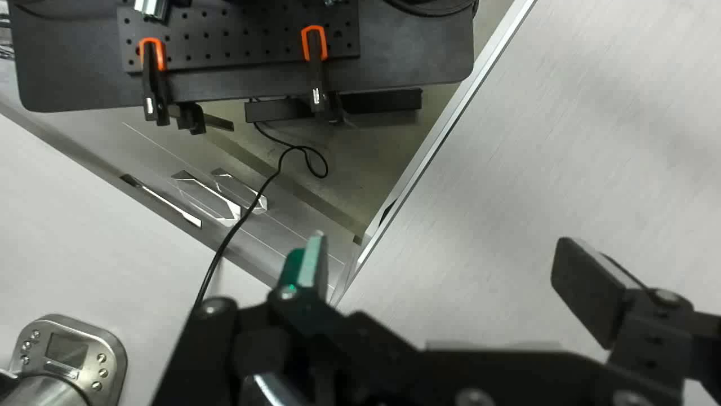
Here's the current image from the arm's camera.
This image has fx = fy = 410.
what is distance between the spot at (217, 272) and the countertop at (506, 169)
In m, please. Approximately 0.445 meters.
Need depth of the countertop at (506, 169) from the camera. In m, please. Approximately 0.564 meters.
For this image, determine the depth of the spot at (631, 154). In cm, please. Approximately 54.6 centimeters.
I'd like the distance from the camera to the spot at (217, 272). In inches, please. Approximately 24.6 inches.
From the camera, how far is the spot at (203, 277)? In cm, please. Approximately 63.2 centimeters.
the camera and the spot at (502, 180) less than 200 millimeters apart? No.
